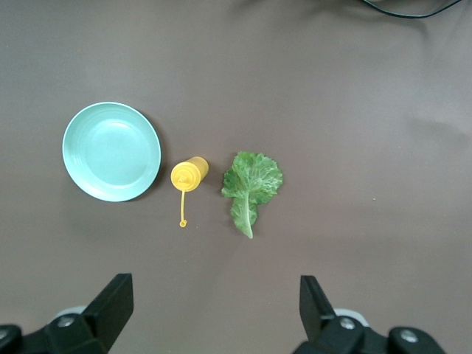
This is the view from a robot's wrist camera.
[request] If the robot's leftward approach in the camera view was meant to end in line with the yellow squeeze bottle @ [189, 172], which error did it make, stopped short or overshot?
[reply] stopped short
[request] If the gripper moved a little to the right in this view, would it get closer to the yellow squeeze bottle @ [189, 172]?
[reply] no
